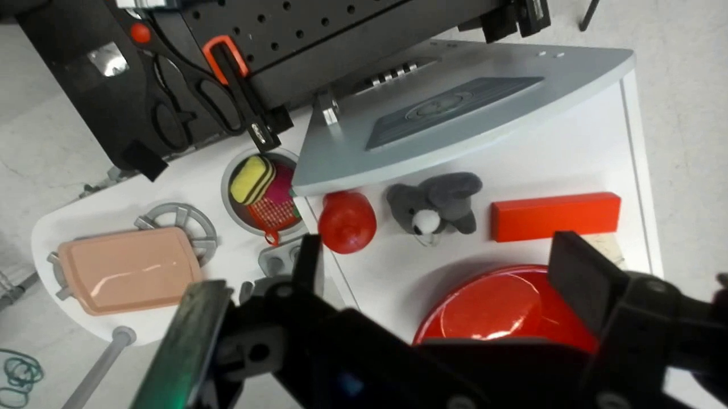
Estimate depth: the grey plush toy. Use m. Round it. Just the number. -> 0.28
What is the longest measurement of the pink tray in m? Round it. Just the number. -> 0.23
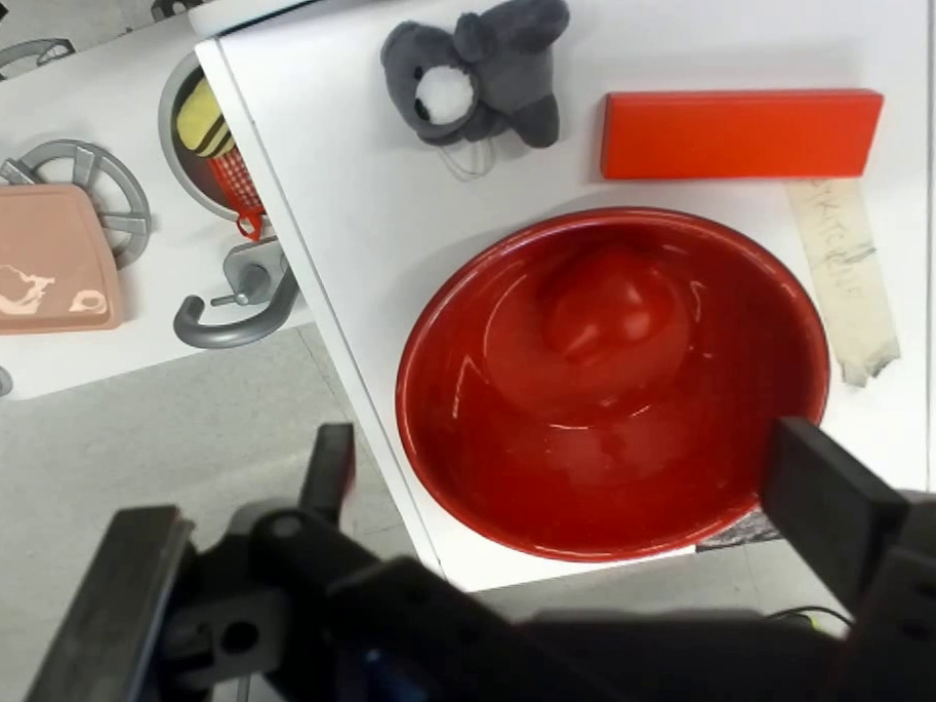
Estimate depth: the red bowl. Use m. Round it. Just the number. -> 0.33
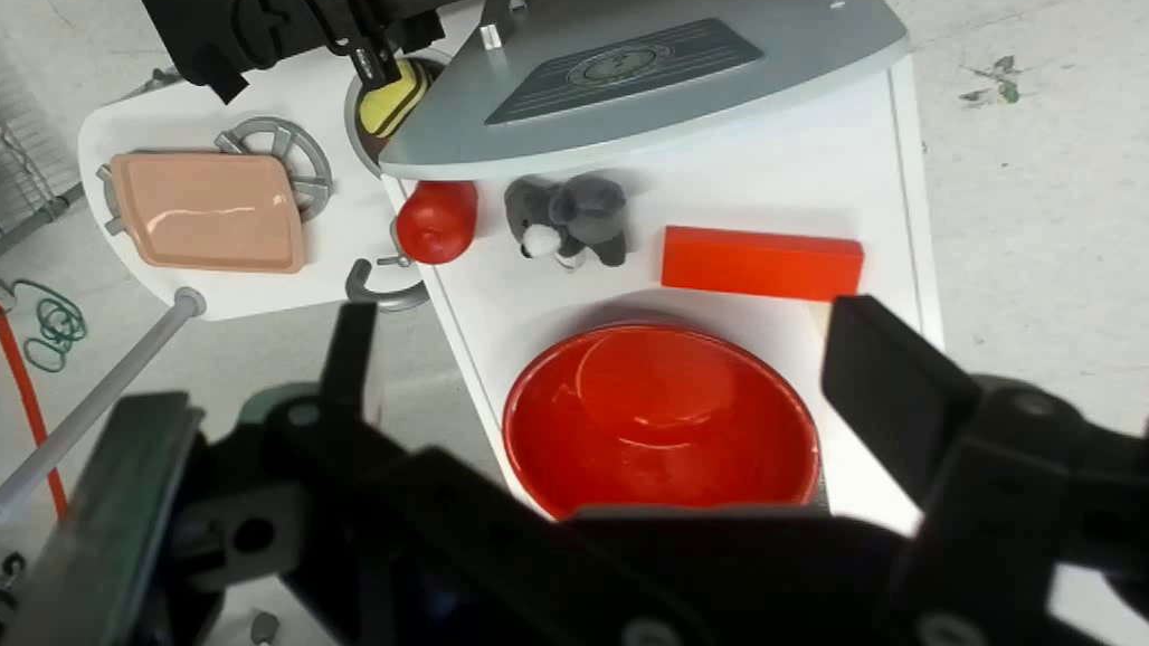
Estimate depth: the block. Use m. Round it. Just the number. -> 0.40
